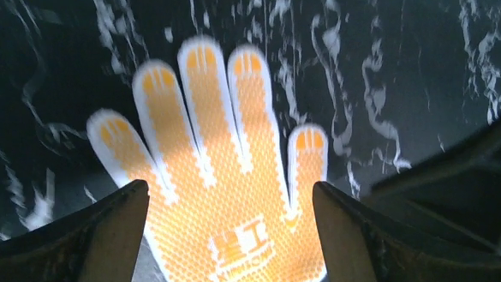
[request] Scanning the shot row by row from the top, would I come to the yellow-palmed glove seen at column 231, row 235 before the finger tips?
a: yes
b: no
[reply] b
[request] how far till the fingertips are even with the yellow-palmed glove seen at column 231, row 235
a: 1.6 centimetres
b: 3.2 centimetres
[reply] a
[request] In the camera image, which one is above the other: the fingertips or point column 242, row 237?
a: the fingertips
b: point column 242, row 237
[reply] a
